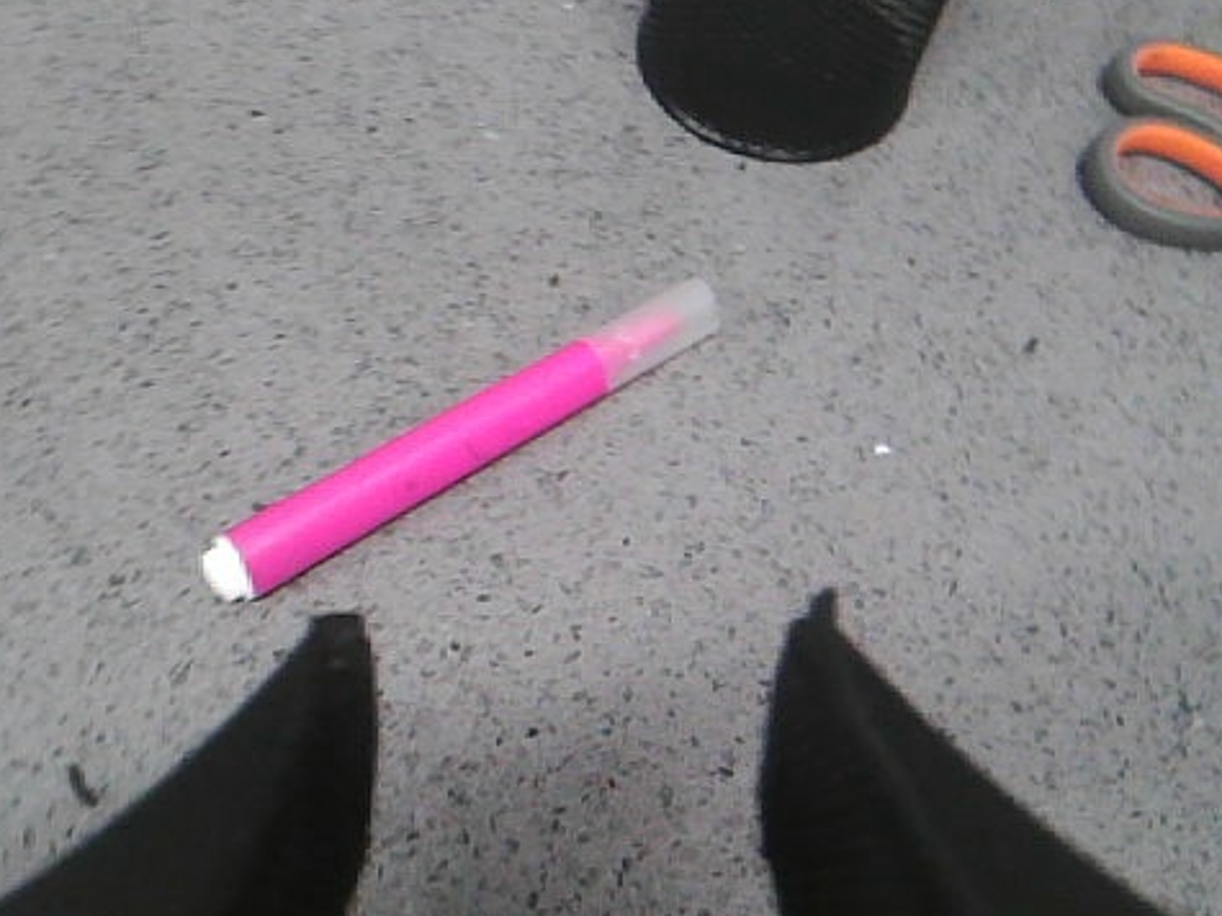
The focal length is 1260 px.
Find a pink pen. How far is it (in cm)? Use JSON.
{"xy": [291, 536], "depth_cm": 26.5}
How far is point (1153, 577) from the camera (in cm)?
29.5
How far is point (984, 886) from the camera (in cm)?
7.4
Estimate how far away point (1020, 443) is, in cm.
31.2
